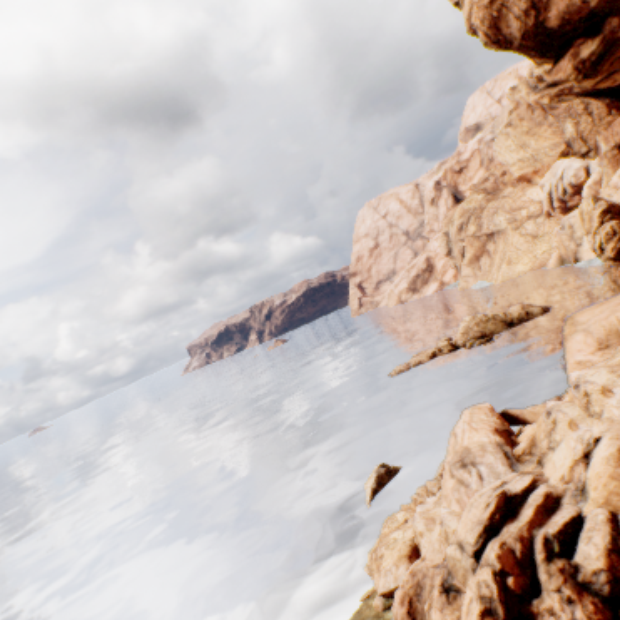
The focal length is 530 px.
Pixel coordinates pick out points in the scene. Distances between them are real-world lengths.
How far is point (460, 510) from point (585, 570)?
4283mm

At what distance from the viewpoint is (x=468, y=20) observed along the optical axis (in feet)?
144

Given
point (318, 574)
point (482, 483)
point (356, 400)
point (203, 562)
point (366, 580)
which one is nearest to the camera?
point (482, 483)

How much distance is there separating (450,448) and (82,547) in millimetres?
38690

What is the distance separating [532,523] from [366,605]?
380 inches

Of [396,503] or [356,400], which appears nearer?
[396,503]

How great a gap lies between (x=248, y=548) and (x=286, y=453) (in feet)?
52.5

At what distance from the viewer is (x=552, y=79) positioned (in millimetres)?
42650

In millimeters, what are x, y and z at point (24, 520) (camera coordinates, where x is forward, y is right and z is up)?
(66044, -38141, -28247)

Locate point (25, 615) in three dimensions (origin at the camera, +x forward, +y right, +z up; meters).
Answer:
(33.24, -19.48, -21.02)

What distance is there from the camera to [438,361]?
181ft

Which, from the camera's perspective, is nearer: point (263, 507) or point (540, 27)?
point (263, 507)

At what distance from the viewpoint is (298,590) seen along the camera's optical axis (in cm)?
2305

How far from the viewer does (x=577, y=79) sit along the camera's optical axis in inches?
1620

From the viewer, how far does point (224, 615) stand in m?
23.4

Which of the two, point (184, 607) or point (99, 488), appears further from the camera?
point (99, 488)

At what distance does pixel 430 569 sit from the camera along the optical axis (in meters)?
16.1

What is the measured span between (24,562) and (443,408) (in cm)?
4087

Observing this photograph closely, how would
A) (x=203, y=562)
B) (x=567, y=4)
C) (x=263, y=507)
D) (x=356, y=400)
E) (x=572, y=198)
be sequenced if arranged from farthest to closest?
(x=572, y=198), (x=356, y=400), (x=567, y=4), (x=263, y=507), (x=203, y=562)

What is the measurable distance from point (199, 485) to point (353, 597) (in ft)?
95.6

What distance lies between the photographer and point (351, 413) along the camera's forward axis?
49.4 m

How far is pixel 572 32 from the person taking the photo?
39634mm

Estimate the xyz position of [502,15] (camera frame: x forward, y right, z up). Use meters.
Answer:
(41.19, 13.27, 20.23)
